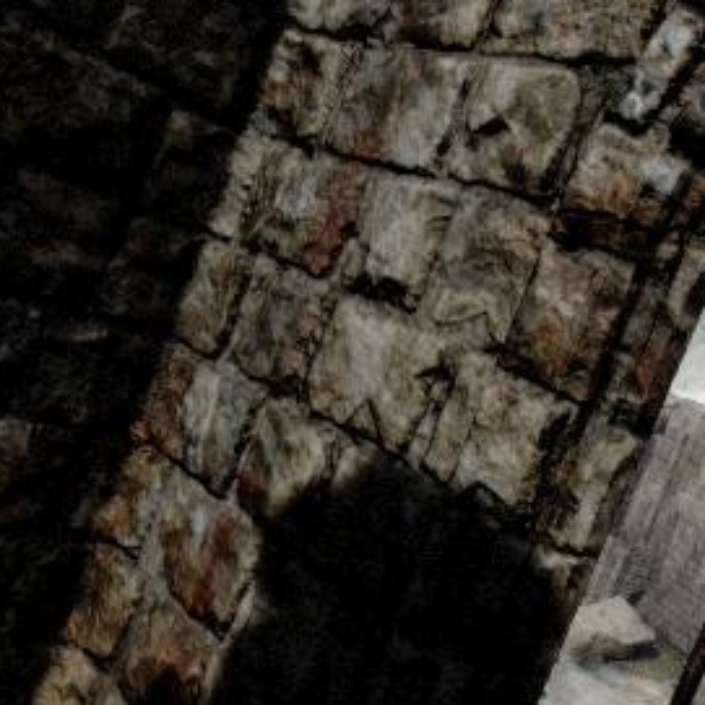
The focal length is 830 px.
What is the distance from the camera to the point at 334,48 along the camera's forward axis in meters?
3.04

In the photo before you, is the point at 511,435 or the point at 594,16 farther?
the point at 594,16

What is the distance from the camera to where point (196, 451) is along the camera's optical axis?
3.09 meters

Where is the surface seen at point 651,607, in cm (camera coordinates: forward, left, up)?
(3526, -1342, -1139)

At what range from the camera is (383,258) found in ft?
8.71

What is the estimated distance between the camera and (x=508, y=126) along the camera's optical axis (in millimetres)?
2426

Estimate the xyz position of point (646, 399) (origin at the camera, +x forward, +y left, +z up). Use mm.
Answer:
(2119, -782, -126)

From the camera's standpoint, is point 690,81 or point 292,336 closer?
point 690,81

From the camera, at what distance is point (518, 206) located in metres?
2.34

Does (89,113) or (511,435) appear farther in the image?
(89,113)

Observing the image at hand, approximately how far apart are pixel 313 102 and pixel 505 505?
1.67 m

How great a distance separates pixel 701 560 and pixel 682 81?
35.8m

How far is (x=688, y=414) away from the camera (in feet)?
171

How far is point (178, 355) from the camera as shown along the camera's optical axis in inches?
129

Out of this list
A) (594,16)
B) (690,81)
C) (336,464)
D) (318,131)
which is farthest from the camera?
(318,131)

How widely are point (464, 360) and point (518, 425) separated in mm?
289

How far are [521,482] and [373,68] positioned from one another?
5.08 ft

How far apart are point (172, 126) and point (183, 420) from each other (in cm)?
105

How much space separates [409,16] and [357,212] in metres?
0.67

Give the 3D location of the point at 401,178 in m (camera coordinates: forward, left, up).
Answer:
(2.68, -0.17, 0.55)

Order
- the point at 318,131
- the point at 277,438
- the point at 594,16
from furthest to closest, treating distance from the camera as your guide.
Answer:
the point at 318,131
the point at 277,438
the point at 594,16

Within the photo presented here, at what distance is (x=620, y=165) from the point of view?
2.10 m

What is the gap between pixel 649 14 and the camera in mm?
2183
